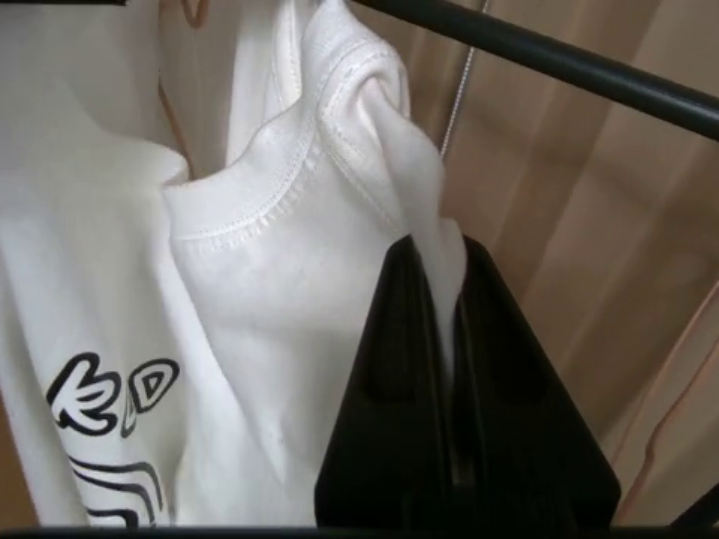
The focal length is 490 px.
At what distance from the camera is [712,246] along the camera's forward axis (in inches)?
20.24

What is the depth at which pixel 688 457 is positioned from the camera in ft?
2.166

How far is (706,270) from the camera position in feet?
1.738

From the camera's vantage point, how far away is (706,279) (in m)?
0.534

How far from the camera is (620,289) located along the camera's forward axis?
0.601 metres

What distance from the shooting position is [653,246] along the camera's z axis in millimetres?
553

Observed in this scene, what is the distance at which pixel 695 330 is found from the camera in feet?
1.860

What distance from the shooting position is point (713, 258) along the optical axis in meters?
0.519

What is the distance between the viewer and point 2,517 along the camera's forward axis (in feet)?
3.386
